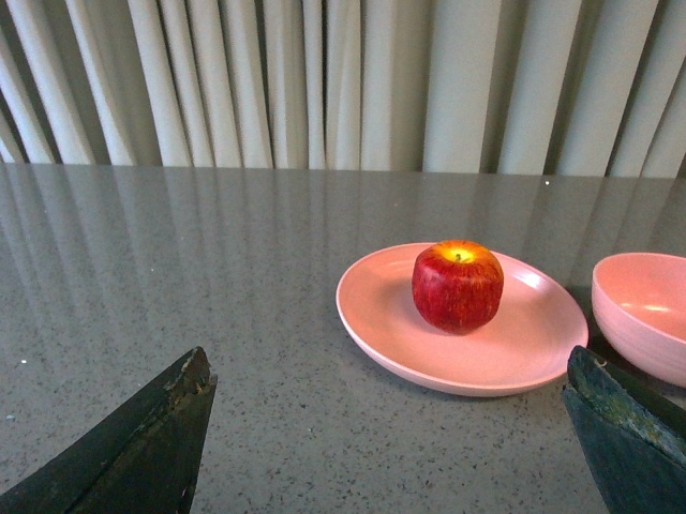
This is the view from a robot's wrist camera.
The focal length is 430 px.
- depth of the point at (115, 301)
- 38.3 cm
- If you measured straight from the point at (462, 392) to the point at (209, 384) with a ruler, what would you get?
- 20.8 cm
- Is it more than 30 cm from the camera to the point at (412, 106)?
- yes
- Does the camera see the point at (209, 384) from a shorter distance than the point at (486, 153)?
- yes
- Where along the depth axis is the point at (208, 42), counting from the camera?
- 62.1 cm
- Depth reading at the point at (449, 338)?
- 34.1 cm
